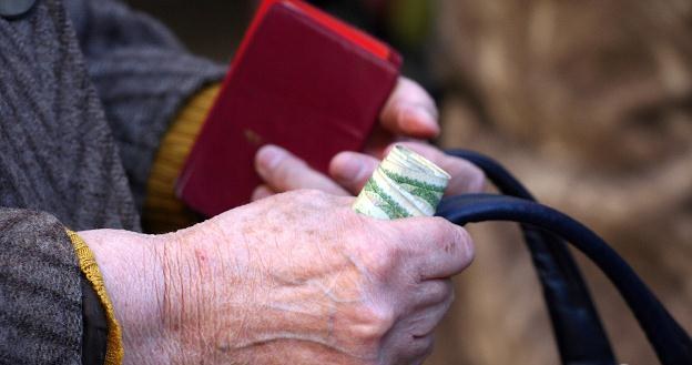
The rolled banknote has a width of 29 millimeters.
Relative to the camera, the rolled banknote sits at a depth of 543 millimeters.
